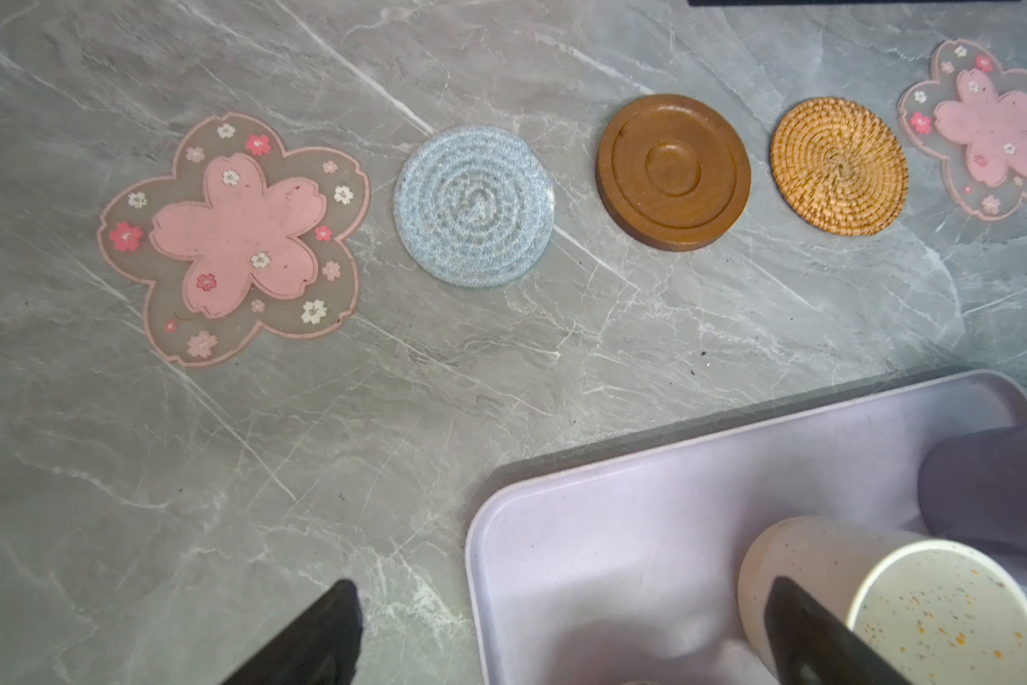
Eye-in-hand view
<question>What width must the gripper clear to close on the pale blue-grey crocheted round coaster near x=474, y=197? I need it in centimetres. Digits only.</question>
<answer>10.3</answer>
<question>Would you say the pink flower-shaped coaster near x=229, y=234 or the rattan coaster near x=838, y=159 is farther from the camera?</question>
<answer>rattan coaster</answer>
